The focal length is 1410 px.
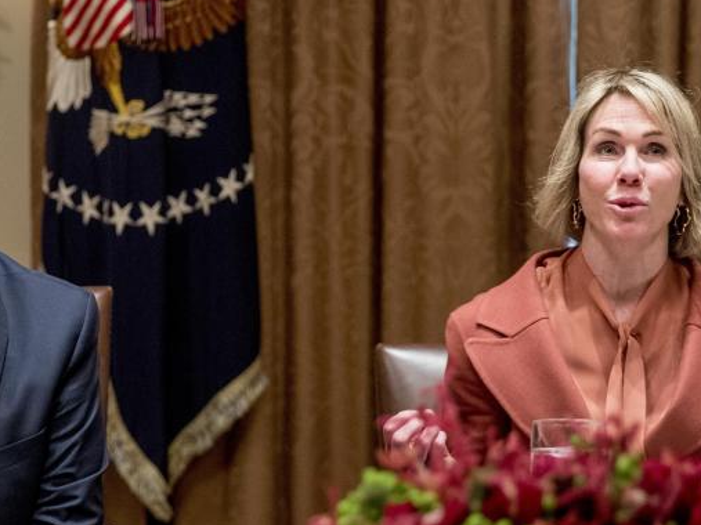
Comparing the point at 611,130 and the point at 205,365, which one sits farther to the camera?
the point at 205,365

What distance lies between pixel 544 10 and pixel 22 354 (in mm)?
1928

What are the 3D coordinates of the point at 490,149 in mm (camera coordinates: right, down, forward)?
(356, -289, 3645)

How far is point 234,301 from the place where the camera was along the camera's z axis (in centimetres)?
367

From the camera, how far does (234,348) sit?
367 centimetres

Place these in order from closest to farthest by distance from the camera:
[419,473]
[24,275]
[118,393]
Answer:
[419,473]
[24,275]
[118,393]

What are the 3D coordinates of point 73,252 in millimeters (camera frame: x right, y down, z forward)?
(-723, -27, 3667)

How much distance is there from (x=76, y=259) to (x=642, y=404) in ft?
5.64

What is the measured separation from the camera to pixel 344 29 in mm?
3672

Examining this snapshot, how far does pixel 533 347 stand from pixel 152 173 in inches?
56.3

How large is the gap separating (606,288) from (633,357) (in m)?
0.15

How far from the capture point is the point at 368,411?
375 centimetres

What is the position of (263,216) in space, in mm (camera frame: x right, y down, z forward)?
(-227, -121, 3673)

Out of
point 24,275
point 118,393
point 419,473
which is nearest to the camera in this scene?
point 419,473

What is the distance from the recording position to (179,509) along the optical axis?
3.77m

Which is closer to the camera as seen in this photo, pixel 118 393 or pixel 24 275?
pixel 24 275

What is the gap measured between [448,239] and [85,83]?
1.02 meters

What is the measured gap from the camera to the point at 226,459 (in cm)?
378

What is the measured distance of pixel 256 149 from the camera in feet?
12.0

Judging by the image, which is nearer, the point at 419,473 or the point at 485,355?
the point at 419,473

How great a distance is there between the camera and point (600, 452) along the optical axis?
104 cm

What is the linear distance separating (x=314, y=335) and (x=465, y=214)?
1.64 ft

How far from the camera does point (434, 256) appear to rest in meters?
3.67
